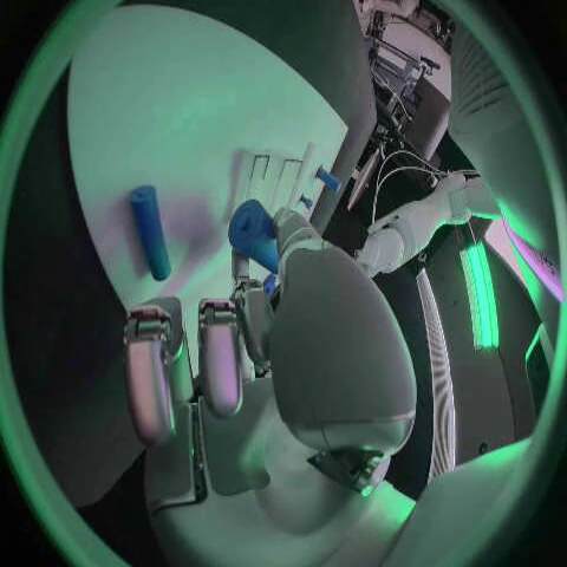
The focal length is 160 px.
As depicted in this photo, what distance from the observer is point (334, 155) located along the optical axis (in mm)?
268

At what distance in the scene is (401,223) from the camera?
1.022ft

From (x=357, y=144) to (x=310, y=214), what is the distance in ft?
0.855

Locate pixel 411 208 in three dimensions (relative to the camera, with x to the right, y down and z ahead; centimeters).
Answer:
(34.9, -15.9, 31.6)

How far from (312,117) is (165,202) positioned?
0.168 meters

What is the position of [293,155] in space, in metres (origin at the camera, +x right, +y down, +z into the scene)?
(0.016, -0.118, 0.160)

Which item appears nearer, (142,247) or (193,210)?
(142,247)

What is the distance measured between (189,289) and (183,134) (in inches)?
4.42

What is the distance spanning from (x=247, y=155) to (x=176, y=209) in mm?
65

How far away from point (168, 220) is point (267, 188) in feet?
0.301

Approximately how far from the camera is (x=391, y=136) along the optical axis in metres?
0.467

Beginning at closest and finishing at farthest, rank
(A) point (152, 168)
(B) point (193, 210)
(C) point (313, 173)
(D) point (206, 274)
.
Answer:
(A) point (152, 168) < (B) point (193, 210) < (D) point (206, 274) < (C) point (313, 173)

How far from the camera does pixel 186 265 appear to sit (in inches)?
4.78

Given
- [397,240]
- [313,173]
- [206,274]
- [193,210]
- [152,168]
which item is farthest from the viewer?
[397,240]

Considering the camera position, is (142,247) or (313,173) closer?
(142,247)

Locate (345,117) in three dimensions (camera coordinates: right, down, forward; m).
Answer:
(0.116, -0.235, 0.208)

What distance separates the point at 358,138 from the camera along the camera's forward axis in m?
0.350

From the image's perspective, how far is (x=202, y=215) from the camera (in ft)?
0.357

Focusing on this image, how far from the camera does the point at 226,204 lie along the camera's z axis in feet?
0.407

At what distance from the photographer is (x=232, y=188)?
0.118m

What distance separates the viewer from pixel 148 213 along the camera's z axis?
59 millimetres

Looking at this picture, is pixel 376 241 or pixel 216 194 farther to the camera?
pixel 376 241
